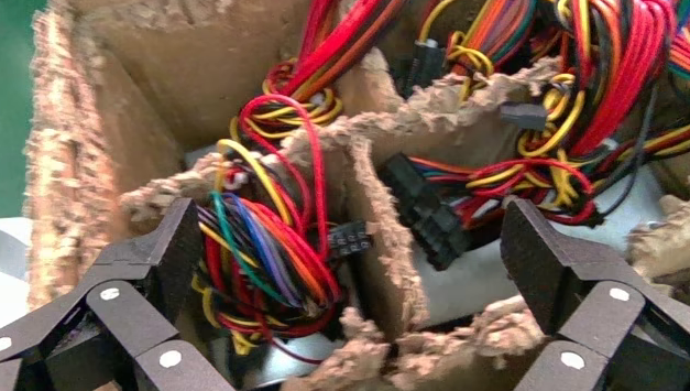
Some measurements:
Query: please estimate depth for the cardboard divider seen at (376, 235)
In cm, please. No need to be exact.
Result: Approx. 16 centimeters
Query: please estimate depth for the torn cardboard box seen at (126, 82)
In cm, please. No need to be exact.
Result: Approx. 21 centimeters
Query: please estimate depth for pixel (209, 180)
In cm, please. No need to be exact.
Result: Approx. 17 centimeters
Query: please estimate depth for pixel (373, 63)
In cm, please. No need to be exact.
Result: Approx. 19 centimeters
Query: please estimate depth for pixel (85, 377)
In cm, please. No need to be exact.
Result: Approx. 9 centimeters
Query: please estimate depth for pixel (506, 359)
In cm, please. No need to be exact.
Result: Approx. 15 centimeters
